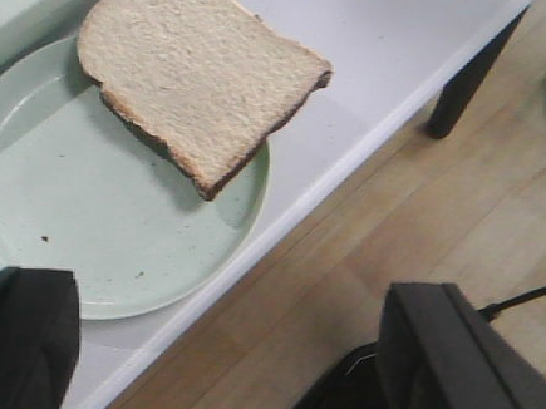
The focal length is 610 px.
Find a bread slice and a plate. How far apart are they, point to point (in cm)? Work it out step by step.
Bread slice: pixel (183, 62), depth ≈ 37.4 cm
Plate: pixel (55, 187), depth ≈ 37.2 cm
Difference across the image ≈ 10.8 cm
Depth difference = 37.4 − 37.2 = 0.2 cm
Straight-line distance = √(difference across the image² + depth difference²) = √(10.8² + 0.2²) = 10.8 cm
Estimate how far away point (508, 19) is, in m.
0.44
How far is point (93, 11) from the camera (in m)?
0.38
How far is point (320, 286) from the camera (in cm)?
114.8
